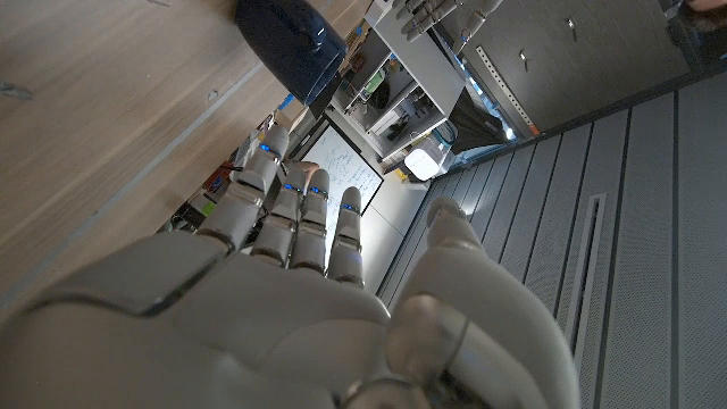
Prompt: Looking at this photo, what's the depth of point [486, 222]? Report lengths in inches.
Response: Roughly 83.3in.

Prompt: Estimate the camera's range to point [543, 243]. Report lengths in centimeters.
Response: It's roughly 160.6cm from the lens.

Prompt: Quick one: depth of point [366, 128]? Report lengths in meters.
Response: The depth is 2.554m.

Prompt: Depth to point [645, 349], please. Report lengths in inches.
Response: Looks like 39.5in.

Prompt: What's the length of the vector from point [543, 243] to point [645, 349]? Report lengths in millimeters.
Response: 681mm or so.

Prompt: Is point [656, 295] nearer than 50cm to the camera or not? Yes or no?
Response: no

